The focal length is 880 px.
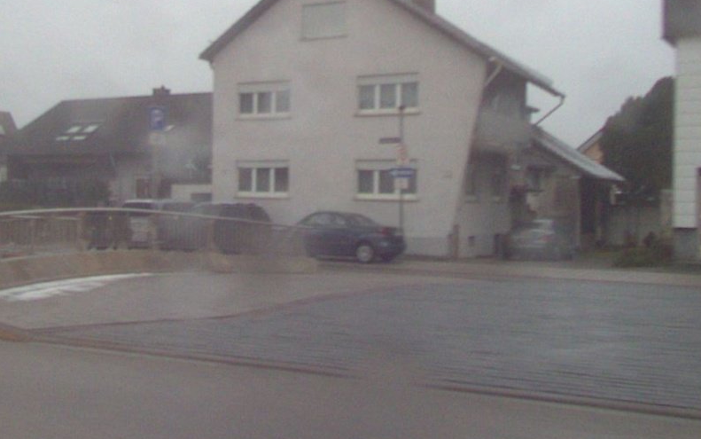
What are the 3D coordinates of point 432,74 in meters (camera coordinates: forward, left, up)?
(28.83, -2.58, 4.56)

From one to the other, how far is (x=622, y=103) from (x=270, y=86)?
1242 inches

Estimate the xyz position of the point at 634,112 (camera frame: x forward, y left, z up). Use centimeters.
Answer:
(5539, -1686, 631)

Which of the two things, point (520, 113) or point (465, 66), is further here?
point (520, 113)

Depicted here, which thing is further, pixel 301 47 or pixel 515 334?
pixel 301 47

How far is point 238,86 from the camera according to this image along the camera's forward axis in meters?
31.9

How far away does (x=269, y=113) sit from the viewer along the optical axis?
103ft

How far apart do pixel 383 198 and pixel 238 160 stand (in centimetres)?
575

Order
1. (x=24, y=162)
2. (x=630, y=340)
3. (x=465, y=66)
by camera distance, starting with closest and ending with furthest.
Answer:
1. (x=630, y=340)
2. (x=465, y=66)
3. (x=24, y=162)

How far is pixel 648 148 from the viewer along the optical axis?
5381 cm

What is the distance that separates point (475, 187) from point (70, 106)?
3299 cm

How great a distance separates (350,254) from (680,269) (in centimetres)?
879

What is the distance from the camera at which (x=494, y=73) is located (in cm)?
3307

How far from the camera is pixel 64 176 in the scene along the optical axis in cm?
5104

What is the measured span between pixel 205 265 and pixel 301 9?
16.8 m

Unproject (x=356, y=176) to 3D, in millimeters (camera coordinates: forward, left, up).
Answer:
(30070, -152, 1440)

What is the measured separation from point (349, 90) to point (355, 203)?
3.71 metres

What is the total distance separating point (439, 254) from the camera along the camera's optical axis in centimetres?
2885

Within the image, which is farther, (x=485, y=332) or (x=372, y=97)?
(x=372, y=97)

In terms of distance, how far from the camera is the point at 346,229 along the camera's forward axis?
84.9 feet

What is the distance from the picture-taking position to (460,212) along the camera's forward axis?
2925cm

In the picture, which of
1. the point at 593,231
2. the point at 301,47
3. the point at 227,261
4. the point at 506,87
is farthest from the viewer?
the point at 593,231

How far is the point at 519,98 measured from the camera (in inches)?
1435
